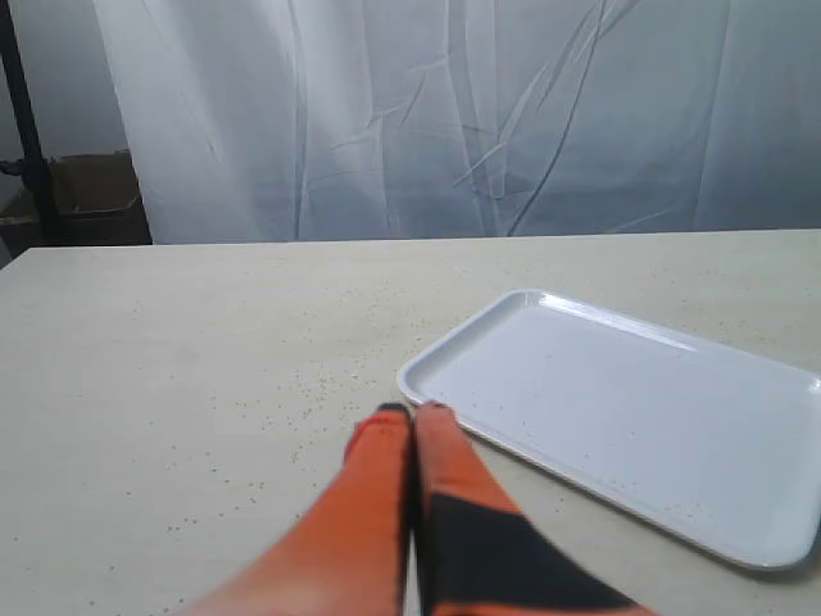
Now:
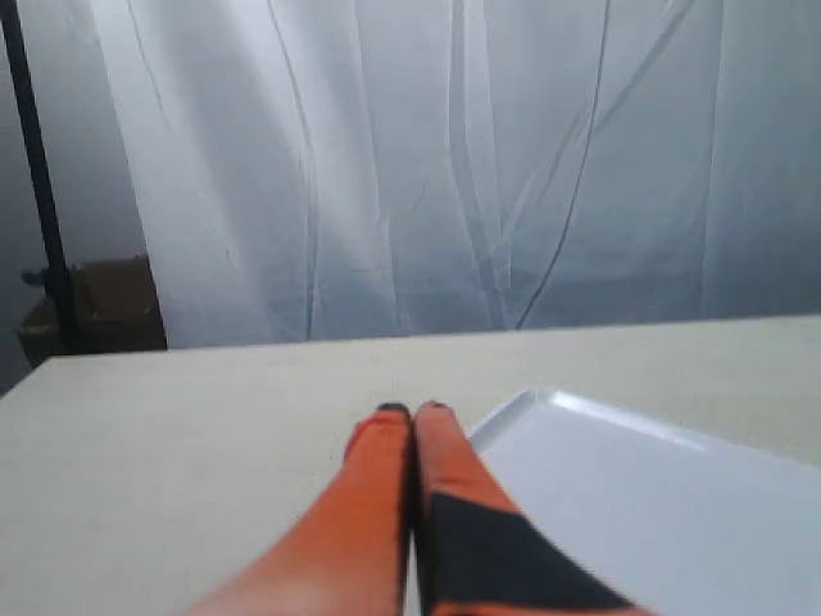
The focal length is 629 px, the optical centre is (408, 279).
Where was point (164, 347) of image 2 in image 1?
[148, 241]
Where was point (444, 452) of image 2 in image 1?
on the gripper
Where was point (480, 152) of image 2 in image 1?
[480, 47]
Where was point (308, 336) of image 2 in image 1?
[296, 236]
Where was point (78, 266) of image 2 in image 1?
[57, 159]
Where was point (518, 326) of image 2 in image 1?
[510, 233]
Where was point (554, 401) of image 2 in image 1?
[543, 302]
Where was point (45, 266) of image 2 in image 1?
[21, 157]
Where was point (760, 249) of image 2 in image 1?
[759, 162]
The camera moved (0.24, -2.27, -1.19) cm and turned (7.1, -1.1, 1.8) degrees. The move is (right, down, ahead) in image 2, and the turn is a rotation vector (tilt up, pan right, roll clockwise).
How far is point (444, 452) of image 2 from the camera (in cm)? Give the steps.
Same point in image 1: it moves with the camera, so can't triangulate
Depth ≈ 9.5 cm
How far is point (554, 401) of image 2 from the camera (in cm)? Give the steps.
Same point in image 1: (543, 302)
Lens distortion: small
With the camera's turn undone = (543, 302) rotated by (-7.1, 1.1, -1.8) degrees = (559, 377)
Disparity in y = 377 − 401 = -24 px
Pixels from centre = 377 − 279 = 98 px
Depth = (focal length × move down − pixels from centre × move ahead) / disparity = (629 × (-2.27) − 98 × (-1.19)) / (-24) = (-1427.83 − (-116.62)) / (-24) = -1311.21 / (-24) = 54.6 cm
